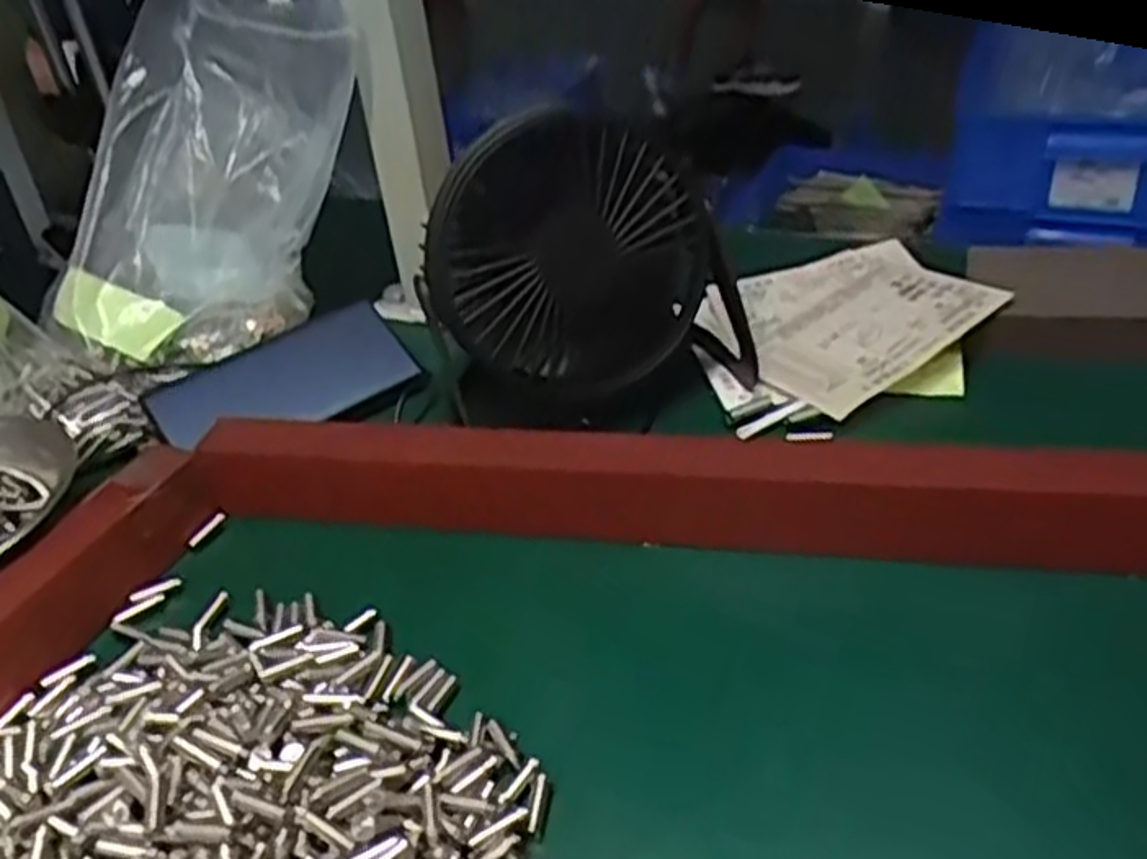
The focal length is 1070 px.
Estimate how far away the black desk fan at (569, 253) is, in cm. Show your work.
Edge pixels: (422, 268), (729, 268)
Real span ≈ 14.3 cm
Span in pixels = 729 - 422 = 307 px
Depth = focal length * real span / span in pixels = 1070 * 14.3 / 307 = 49.8 cm
